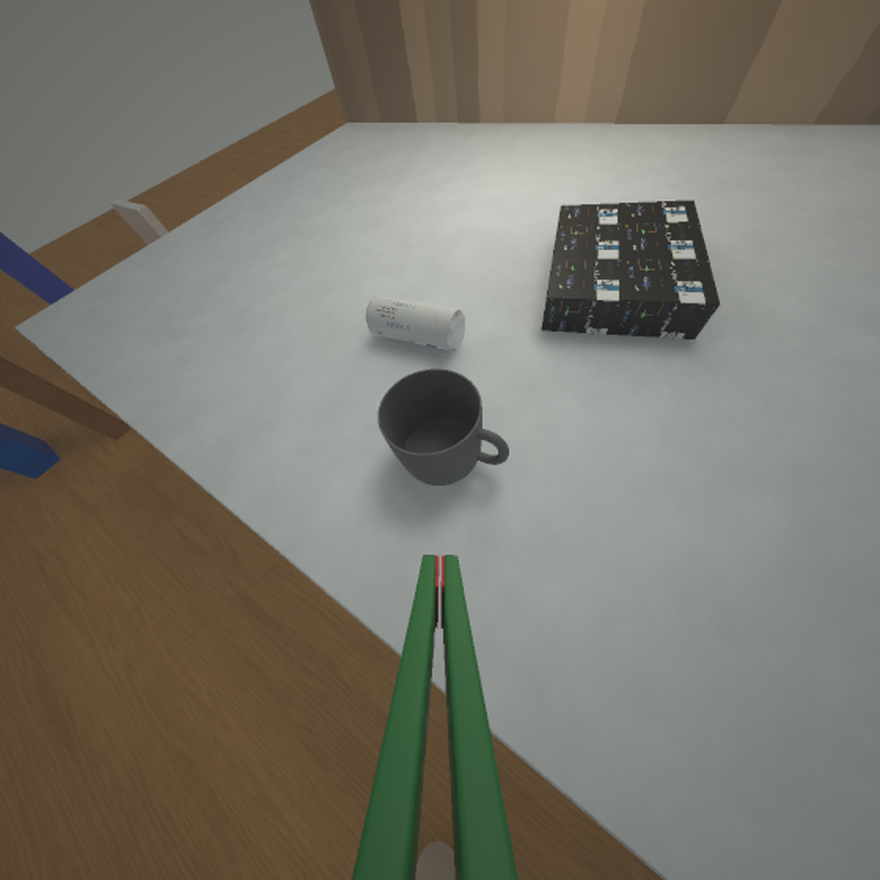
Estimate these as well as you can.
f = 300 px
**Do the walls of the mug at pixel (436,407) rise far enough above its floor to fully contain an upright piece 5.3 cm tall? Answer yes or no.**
Yes.

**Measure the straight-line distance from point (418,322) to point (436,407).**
12.4 cm.

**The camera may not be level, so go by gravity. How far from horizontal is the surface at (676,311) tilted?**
90 deg.

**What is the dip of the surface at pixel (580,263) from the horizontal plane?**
0 deg.

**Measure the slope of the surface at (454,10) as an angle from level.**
90 deg.

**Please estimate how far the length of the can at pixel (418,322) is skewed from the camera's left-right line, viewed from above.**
25 deg.

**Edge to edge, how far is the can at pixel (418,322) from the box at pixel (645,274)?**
10.2 cm.

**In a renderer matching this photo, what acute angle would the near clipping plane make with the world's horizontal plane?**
31 deg.

